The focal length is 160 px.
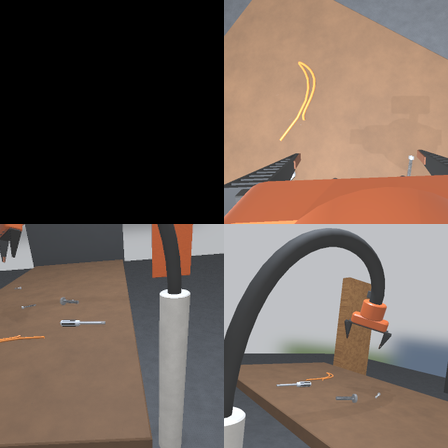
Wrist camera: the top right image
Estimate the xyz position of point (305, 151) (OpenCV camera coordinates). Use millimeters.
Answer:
(-58, 79, 329)

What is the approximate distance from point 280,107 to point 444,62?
0.345 m

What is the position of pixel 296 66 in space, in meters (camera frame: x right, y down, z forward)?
(-0.086, -0.101, 0.361)

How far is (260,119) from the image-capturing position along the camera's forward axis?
1.207 feet

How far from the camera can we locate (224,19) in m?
1.320

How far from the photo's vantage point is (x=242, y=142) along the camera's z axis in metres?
0.372

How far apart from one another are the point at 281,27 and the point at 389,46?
260 mm

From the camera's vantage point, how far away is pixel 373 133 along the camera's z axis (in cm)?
29.6

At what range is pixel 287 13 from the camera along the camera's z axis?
388 mm

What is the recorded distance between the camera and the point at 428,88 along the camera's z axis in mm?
277

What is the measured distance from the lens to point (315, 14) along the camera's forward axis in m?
0.366

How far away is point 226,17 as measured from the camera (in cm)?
131.6

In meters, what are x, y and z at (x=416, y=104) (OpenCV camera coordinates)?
(0.152, -0.014, 0.280)

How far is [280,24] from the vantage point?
15.29 inches
